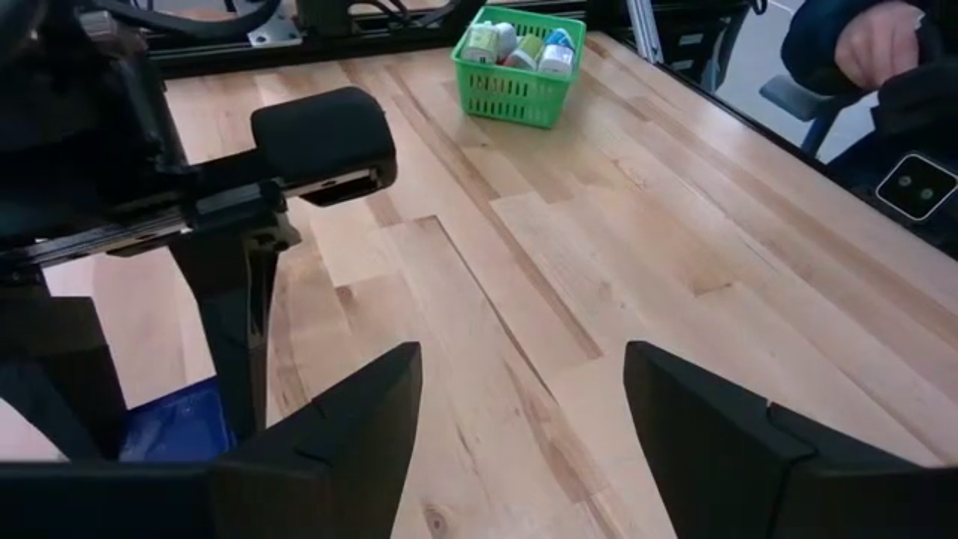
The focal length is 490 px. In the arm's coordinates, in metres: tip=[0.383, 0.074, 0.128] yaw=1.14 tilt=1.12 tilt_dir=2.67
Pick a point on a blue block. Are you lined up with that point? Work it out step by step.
Blue block: at (177, 422)
Spot straight below the gripper: below the image
Offset right in the image ≈ -0.103 m
Offset up in the image ≈ 0.010 m
Image right, in the arm's axes = (cos(yaw), sin(yaw)) = (cos(1.14), sin(1.14)) = (0.418, 0.909)
Image up, in the arm's axes = (-sin(yaw), cos(yaw)) = (-0.909, 0.418)
Move = offset right × image right + offset up × image up = -0.103 × (0.418, 0.909) + 0.010 × (-0.909, 0.418) = (-0.052, -0.089) m
New position = tip + move = (0.383, 0.074) + (-0.052, -0.089) = (0.331, -0.015) m
Length of the move = √((-0.052)² + (-0.089)²) = 0.103 m
Lined up (within 0.02 m)? 0.103 ≥ 0.02, so no
